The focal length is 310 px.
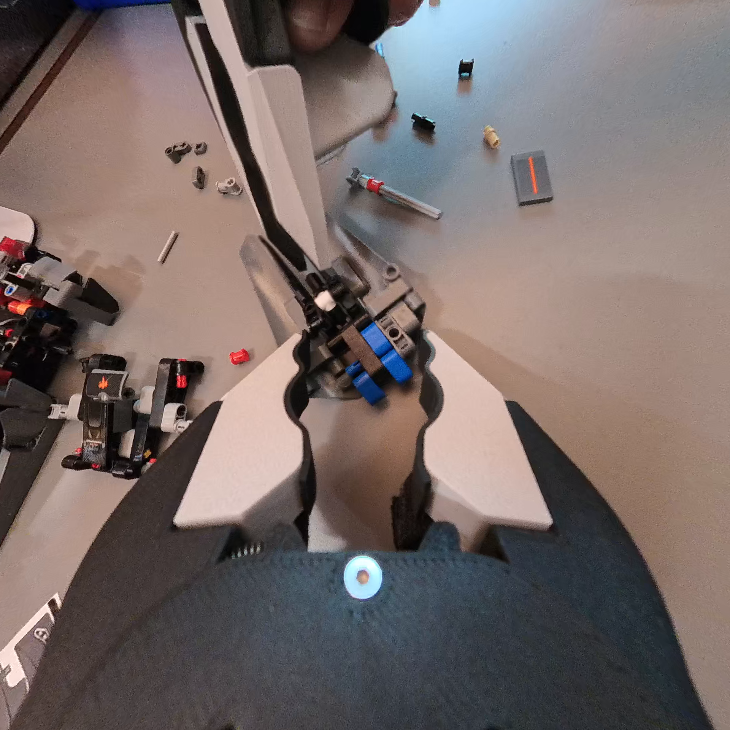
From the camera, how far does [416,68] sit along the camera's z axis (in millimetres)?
205

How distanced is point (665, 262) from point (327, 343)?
15.9 cm

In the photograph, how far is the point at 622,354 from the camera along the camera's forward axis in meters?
0.134

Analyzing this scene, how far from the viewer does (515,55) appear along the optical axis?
0.190m

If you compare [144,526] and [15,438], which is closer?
[144,526]

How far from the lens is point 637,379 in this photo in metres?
0.130

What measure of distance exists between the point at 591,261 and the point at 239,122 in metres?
0.173

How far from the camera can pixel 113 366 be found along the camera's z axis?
0.600 ft

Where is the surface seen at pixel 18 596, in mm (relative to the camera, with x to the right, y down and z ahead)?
(-186, 124, 164)

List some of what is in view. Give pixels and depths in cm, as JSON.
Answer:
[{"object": "red bush", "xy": [239, 355], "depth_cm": 16.8}, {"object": "grey table", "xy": [592, 355], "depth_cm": 13.6}]

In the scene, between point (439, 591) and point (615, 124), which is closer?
point (439, 591)

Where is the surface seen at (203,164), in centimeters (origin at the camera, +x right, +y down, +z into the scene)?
(-11.8, -14.7, 22.5)

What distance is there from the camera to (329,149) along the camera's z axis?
0.115m

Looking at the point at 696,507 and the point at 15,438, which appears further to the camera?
the point at 15,438

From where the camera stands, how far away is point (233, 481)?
6.8 centimetres

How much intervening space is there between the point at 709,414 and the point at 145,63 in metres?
0.471

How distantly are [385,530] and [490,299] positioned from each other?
12.0 cm

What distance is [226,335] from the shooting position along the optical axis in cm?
18.1
